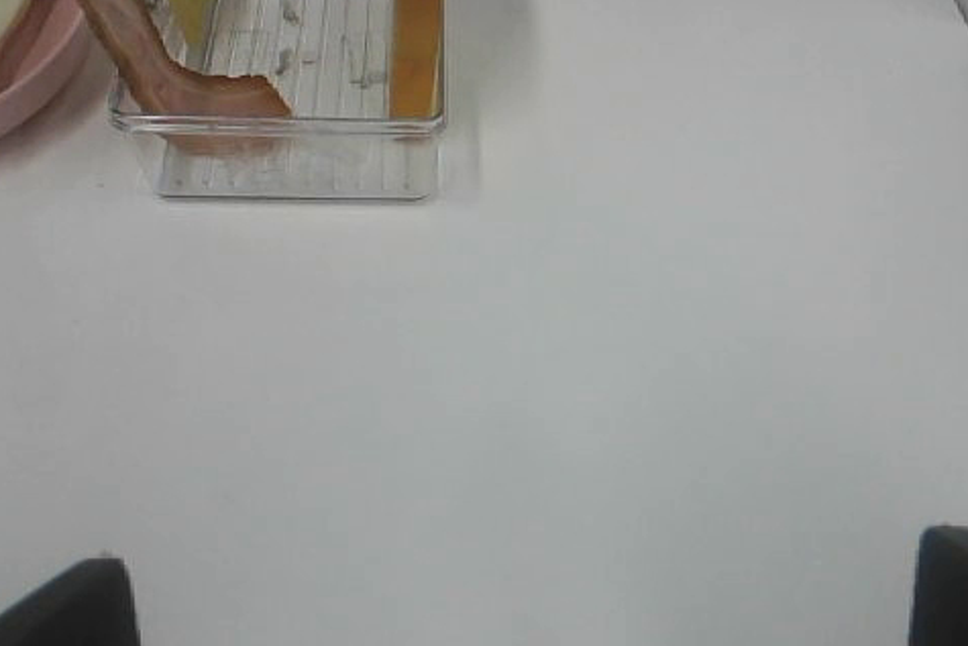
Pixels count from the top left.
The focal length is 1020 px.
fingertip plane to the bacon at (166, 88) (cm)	34
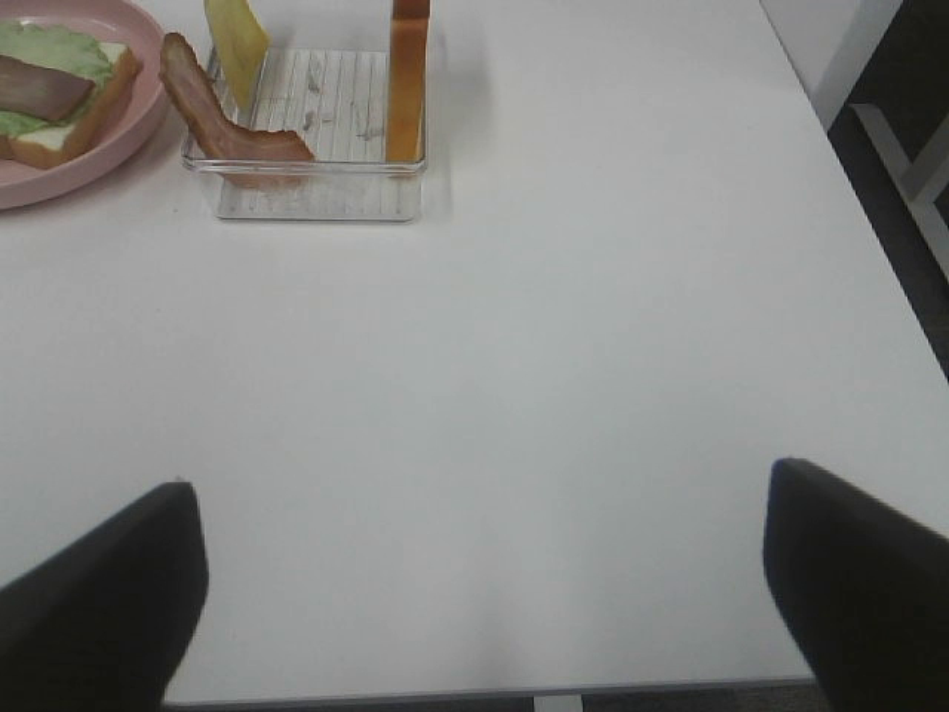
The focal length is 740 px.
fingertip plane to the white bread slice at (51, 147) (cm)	35
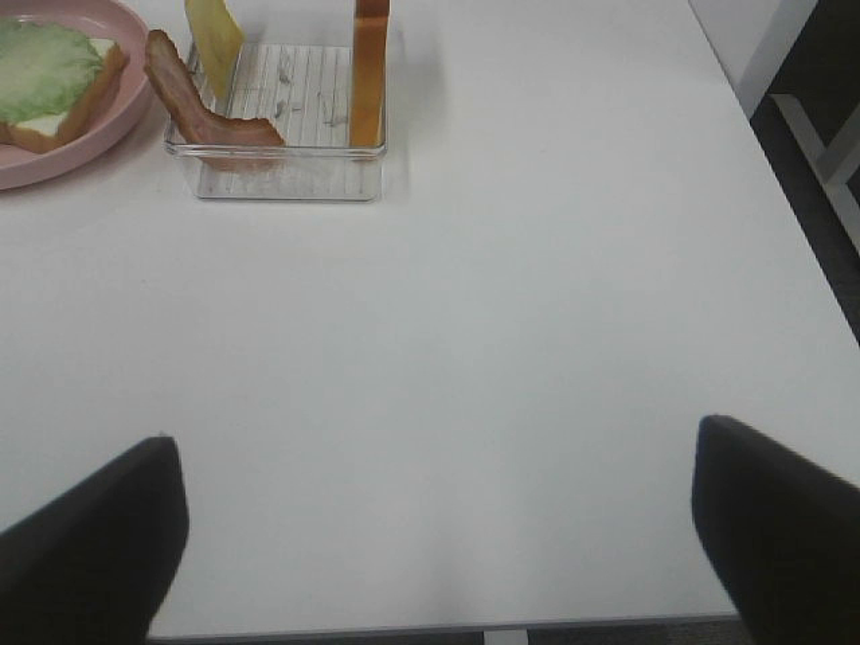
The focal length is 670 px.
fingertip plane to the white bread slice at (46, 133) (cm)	35
